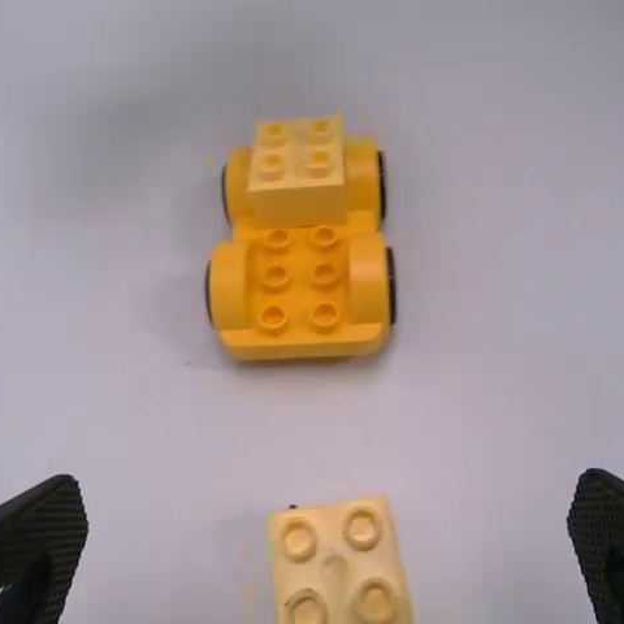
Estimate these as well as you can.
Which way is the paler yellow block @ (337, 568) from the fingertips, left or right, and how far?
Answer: 0.2 cm right
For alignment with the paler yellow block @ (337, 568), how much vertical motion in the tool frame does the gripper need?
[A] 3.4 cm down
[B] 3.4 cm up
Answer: [A] 3.4 cm down
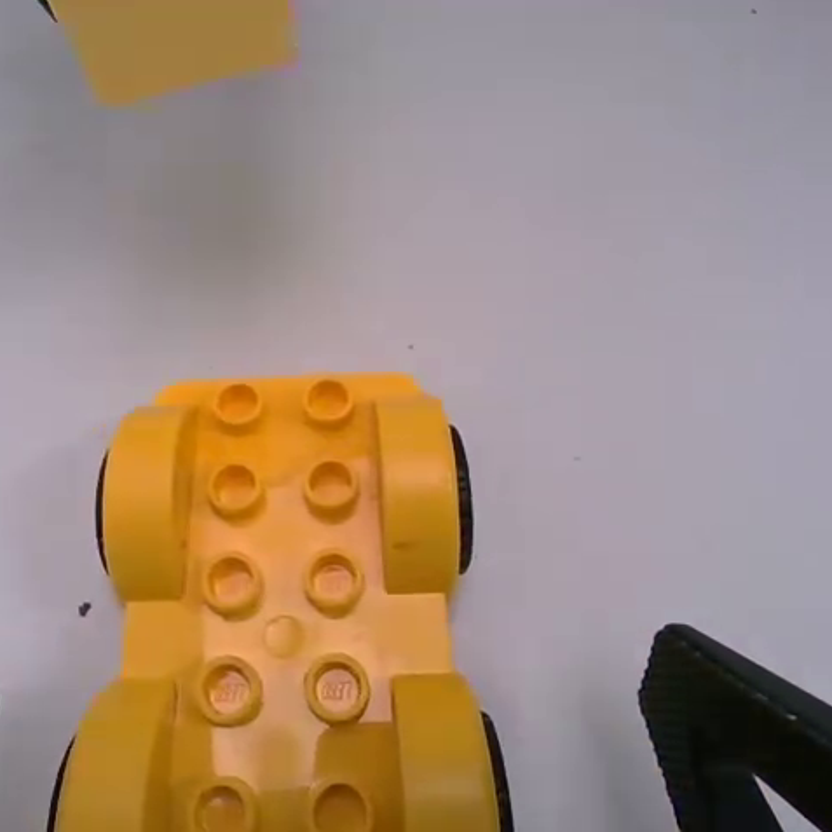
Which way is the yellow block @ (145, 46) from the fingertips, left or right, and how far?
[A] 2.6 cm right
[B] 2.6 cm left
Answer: [B] 2.6 cm left
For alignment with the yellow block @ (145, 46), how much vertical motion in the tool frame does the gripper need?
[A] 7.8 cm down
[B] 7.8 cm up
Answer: [B] 7.8 cm up
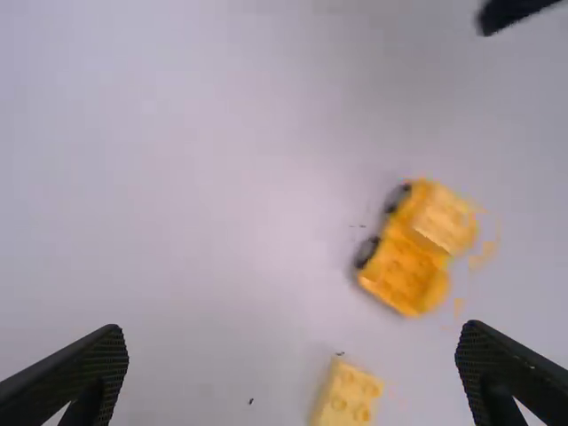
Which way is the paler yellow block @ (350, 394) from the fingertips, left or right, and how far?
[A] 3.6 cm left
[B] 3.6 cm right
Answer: [B] 3.6 cm right
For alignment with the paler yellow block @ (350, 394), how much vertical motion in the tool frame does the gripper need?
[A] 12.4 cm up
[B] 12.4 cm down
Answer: [B] 12.4 cm down
